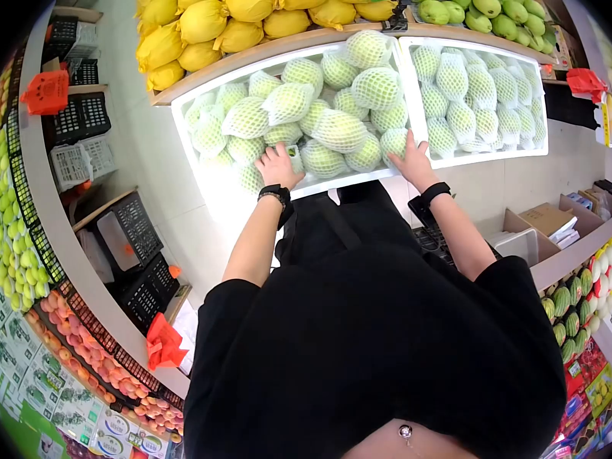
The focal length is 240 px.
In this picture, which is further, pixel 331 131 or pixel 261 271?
pixel 331 131

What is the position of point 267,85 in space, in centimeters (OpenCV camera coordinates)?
(-8.7, -31.8, 44.4)

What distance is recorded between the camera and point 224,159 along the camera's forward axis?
1.749ft

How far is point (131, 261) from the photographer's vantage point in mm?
1311

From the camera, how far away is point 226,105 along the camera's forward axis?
456 millimetres

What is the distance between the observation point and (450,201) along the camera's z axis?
35.0 cm

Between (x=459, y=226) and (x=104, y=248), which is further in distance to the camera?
(x=104, y=248)

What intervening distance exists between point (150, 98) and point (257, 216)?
15.74 inches

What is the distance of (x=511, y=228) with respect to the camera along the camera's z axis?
1266 mm

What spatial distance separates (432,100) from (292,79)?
333 millimetres

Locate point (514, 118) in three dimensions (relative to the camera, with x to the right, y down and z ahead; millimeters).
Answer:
(546, -315, 384)

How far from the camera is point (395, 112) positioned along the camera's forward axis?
1.500 ft

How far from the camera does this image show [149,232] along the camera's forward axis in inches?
50.69

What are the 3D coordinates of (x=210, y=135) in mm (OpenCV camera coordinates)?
(-203, -203, 444)

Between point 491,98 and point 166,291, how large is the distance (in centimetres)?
188.7

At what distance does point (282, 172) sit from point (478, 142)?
53.1 centimetres

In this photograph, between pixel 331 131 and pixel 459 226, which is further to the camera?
pixel 331 131

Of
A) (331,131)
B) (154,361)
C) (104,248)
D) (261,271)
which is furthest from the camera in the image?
(104,248)

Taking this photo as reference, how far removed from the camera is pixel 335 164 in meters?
0.523

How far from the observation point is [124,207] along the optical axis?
109.6cm

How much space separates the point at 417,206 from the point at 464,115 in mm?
277

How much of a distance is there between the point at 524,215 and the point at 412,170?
1.648 m

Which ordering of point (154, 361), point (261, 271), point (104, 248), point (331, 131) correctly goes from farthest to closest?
point (104, 248) > point (154, 361) > point (331, 131) > point (261, 271)
